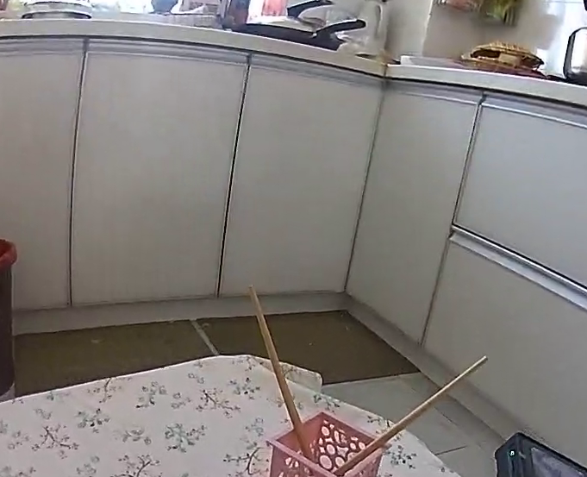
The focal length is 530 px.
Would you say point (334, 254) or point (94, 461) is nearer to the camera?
point (94, 461)

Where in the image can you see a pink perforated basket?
(322,469)

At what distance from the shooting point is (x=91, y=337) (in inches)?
49.38

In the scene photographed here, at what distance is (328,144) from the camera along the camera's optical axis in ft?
4.65

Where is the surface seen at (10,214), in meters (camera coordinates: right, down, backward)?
(-0.649, -0.090, -1.111)

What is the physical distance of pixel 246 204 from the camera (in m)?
1.37

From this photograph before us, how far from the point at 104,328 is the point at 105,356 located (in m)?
0.14

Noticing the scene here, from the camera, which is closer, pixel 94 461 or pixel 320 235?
pixel 94 461

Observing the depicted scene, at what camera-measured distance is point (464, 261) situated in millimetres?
1149

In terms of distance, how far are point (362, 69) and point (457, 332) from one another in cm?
72.9

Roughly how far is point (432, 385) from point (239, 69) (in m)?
0.91

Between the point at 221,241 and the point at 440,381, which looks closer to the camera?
the point at 440,381

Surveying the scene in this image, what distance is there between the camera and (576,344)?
866 millimetres

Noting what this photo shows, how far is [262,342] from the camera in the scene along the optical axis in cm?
136.1

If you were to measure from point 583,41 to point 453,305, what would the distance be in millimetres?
726

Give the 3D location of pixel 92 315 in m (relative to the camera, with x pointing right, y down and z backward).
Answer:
(-0.514, 0.173, -1.284)

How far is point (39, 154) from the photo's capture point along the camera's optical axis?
110.8 centimetres

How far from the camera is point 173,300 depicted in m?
1.37
